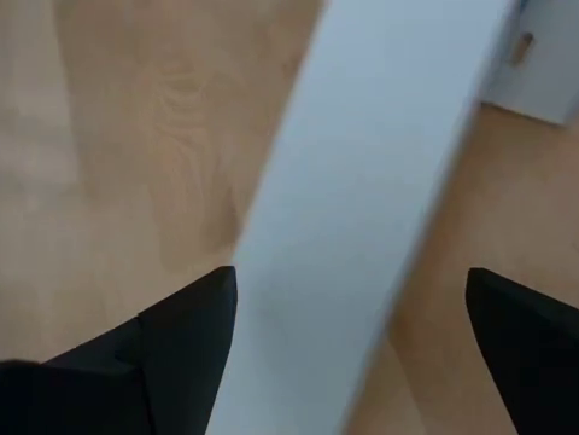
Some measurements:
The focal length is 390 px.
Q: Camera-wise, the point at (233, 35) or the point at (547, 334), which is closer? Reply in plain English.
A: Looking at the point at (233, 35) and the point at (547, 334), the camera sits closer to the point at (547, 334).
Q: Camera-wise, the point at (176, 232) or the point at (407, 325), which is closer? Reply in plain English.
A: Looking at the point at (176, 232) and the point at (407, 325), the camera sits closer to the point at (407, 325).
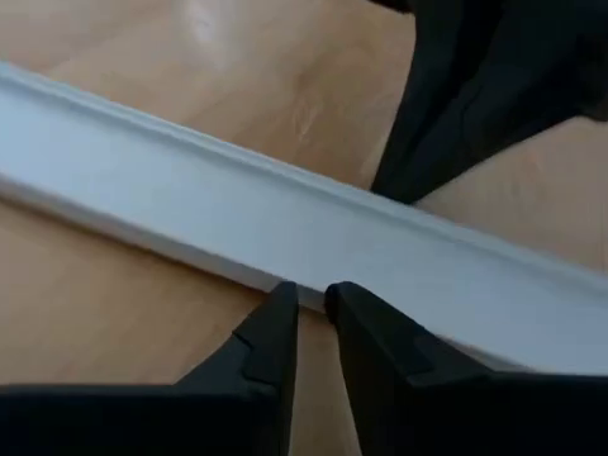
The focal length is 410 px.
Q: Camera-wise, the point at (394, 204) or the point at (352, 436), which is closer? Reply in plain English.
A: Looking at the point at (394, 204) and the point at (352, 436), the camera sits closer to the point at (352, 436).
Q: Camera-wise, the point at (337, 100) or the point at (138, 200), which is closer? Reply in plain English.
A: Looking at the point at (337, 100) and the point at (138, 200), the camera sits closer to the point at (138, 200).
